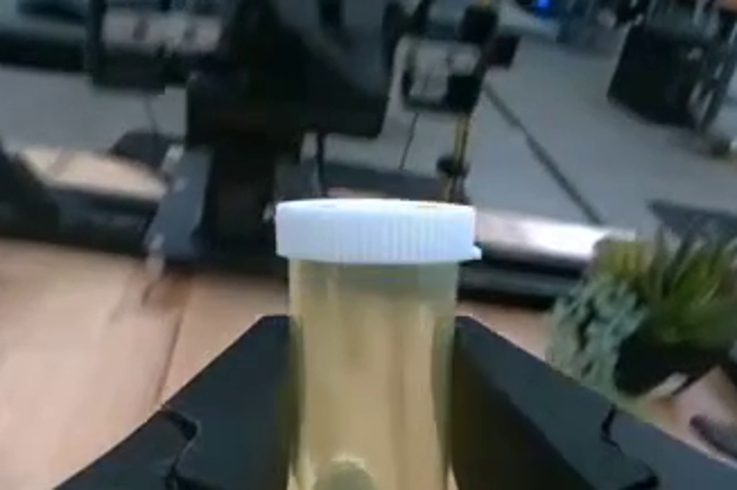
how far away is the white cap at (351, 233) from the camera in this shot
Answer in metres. 0.087
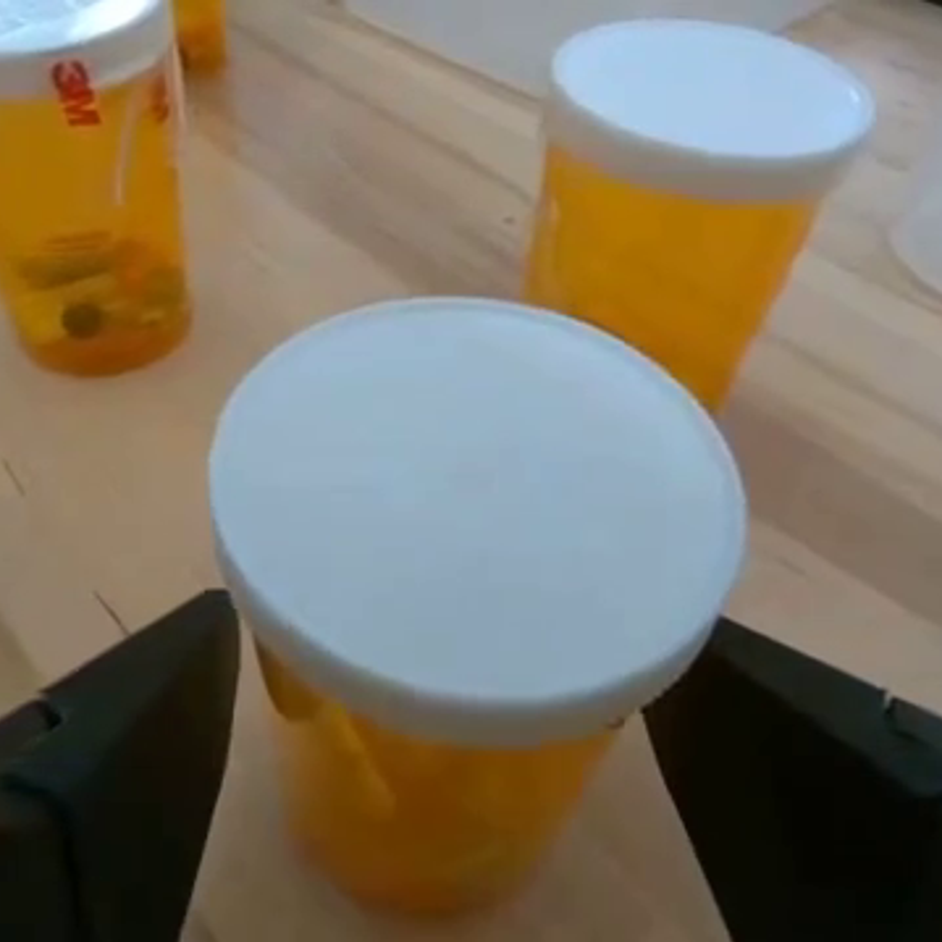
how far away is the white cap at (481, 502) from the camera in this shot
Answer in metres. 0.068
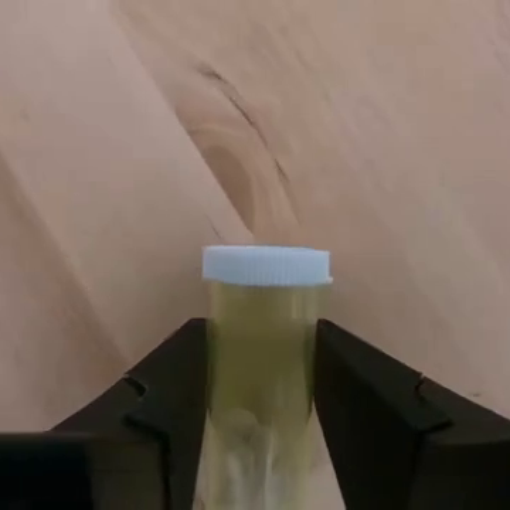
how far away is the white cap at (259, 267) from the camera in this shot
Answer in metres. 0.089
